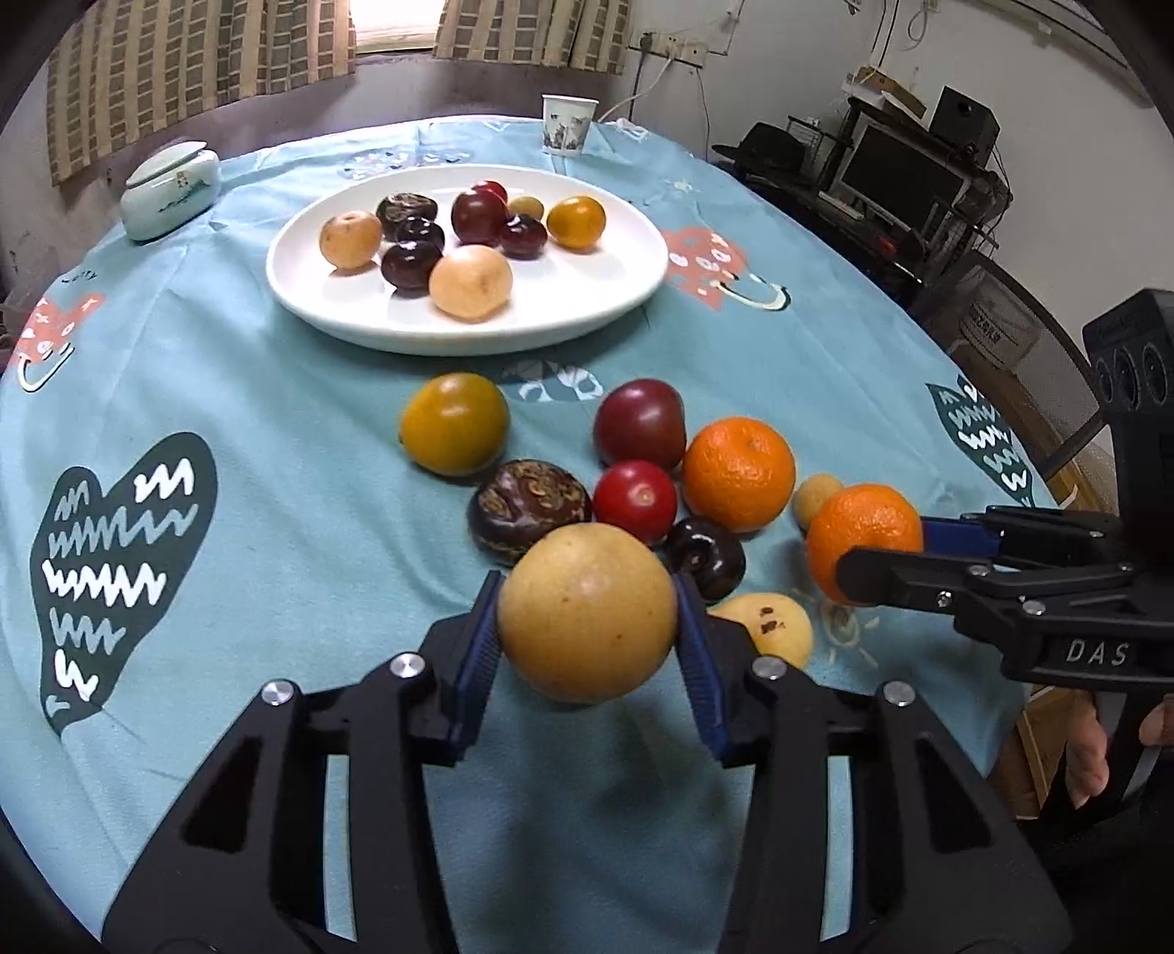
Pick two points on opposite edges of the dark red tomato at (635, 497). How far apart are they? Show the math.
Physical size ≈ 2.9 cm
Edge pixels: (600, 480), (675, 516)
Size in the image = √((675 - 600)² + (516 - 480)²) = 83 px
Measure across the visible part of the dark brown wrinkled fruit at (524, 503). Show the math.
Physical size ≈ 3.9 cm
Edge pixels: (471, 534), (573, 477)
Size in the image = √((573 - 471)² + (534 - 477)²) = 117 px
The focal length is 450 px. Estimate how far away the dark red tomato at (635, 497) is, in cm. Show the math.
Depth = focal length × physical size / size in the image = 450 × 2.9 / 83 = 15.7 cm
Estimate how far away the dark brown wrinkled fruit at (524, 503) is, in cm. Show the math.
Depth = focal length × physical size / size in the image = 450 × 3.9 / 117 = 15.0 cm
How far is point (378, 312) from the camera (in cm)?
21.7
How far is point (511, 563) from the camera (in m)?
0.147
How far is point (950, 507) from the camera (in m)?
0.210
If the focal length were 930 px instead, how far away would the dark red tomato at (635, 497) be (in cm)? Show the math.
Depth = focal length × physical size / size in the image = 930 × 2.9 / 83 = 32.5 cm
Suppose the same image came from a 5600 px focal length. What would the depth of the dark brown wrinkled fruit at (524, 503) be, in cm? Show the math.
Depth = focal length × physical size / size in the image = 5600 × 3.9 / 117 = 186.7 cm
